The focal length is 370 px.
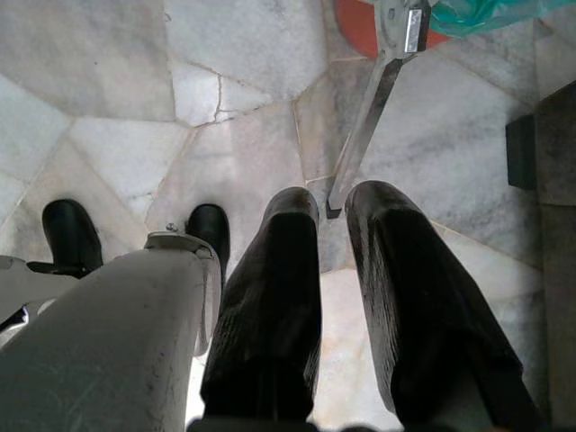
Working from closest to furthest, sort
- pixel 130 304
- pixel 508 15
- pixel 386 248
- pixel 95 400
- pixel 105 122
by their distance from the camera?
pixel 386 248
pixel 95 400
pixel 130 304
pixel 508 15
pixel 105 122

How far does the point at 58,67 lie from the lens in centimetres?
58.8

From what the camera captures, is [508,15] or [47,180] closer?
[508,15]

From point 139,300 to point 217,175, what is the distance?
0.497 metres

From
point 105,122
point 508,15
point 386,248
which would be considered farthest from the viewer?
point 105,122

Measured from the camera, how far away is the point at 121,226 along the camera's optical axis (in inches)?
24.66

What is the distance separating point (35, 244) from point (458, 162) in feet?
2.511

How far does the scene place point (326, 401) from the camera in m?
0.691

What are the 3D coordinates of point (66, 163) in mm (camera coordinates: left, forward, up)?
(370, 605, 82)

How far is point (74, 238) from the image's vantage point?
0.556m

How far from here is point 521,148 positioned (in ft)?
2.189

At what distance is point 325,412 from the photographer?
69.5 cm

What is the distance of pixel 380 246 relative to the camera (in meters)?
0.070

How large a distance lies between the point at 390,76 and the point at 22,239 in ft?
2.063

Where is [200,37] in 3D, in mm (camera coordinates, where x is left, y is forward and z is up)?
(147, 610, 294)

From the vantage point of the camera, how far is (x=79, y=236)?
56.3cm

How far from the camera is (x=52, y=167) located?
1.980 feet

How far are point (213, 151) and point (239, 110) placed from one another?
0.276 feet

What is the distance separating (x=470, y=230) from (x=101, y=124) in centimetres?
69.7

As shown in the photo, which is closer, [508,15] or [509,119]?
[508,15]

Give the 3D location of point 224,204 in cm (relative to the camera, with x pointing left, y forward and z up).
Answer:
(11.1, 64.0, 1.3)

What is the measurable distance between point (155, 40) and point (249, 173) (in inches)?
10.63

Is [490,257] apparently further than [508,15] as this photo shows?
Yes
